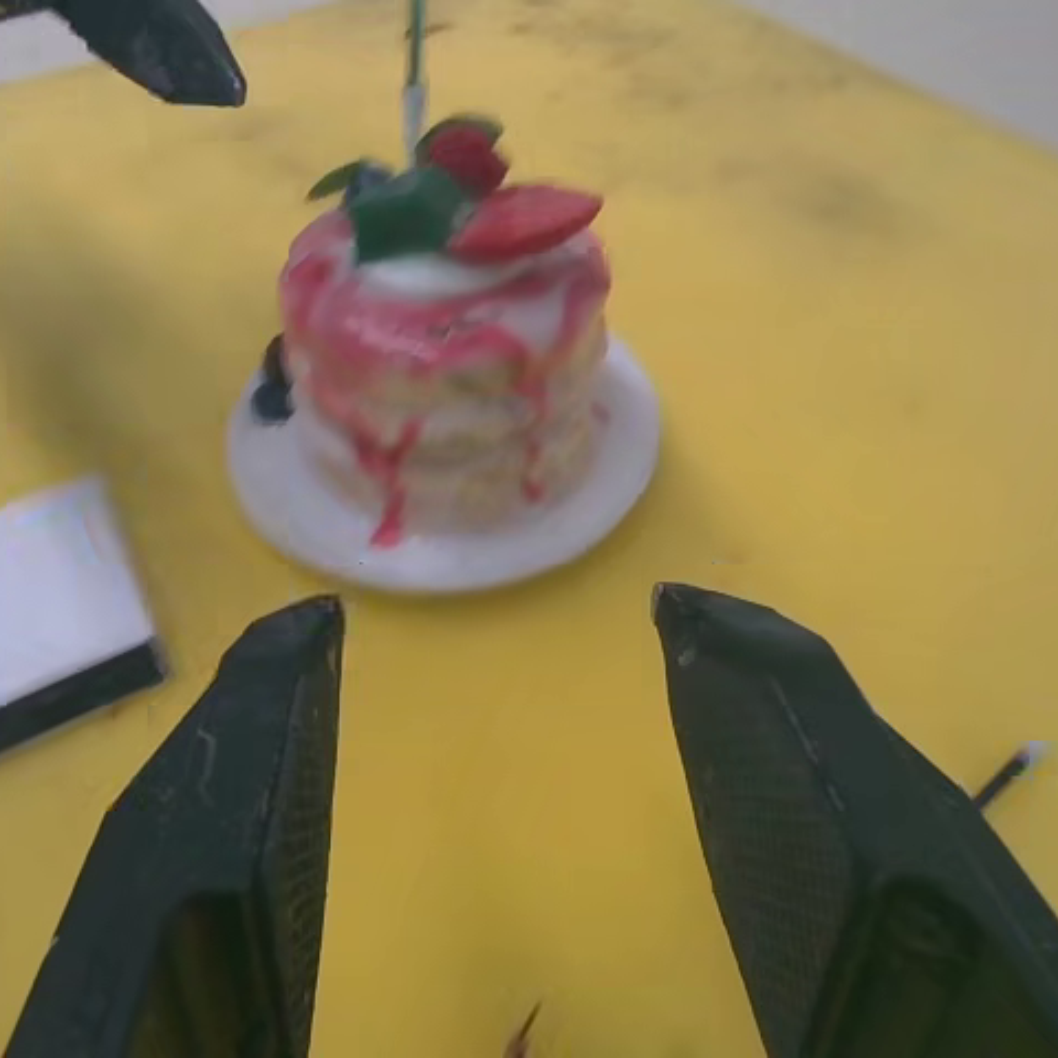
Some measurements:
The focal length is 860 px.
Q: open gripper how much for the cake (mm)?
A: Just about 77 millimetres.
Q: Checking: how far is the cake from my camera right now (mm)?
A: I'd estimate 184 millimetres.
